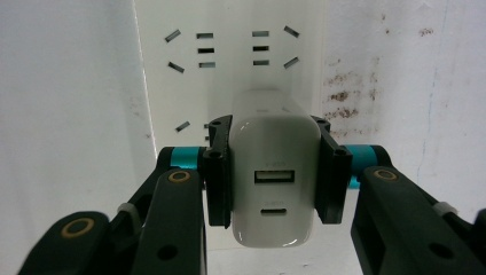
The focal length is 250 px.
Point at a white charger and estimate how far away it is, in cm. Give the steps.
Pixel: (274, 131)
Edges: (232, 169), (316, 169)
Size in pixels = 316 − 232 = 84 px
Physical size ≈ 3.0 cm
Distance from the camera = focal length × physical size / size in pixels = 250 × 3.0 / 84 = 8.9 cm
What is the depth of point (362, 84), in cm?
15.0
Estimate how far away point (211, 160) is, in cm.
8.0
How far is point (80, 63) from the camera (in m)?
0.137
